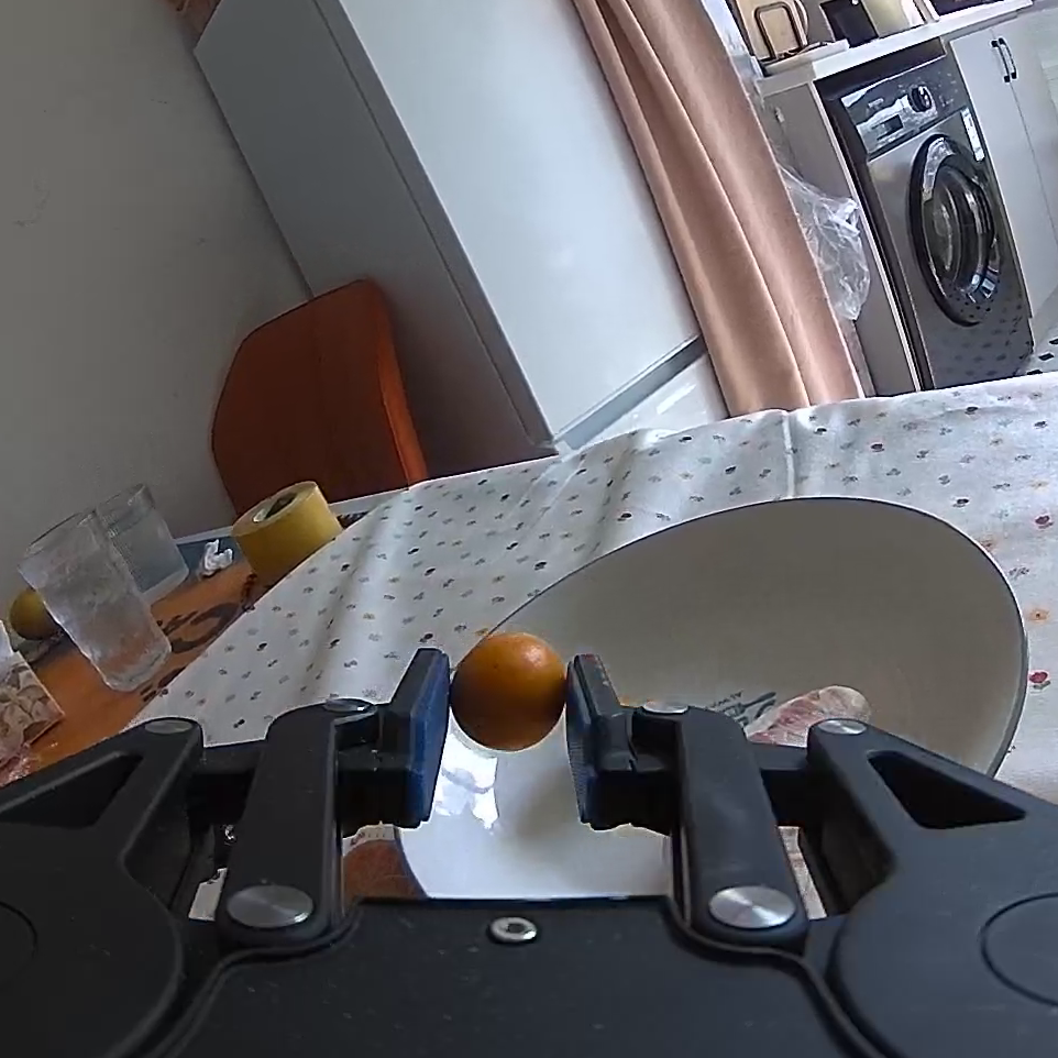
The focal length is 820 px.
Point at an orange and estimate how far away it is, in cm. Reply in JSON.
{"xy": [508, 691], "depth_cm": 12.9}
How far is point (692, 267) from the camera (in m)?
1.163
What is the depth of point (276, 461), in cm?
130.0
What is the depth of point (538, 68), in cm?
104.5
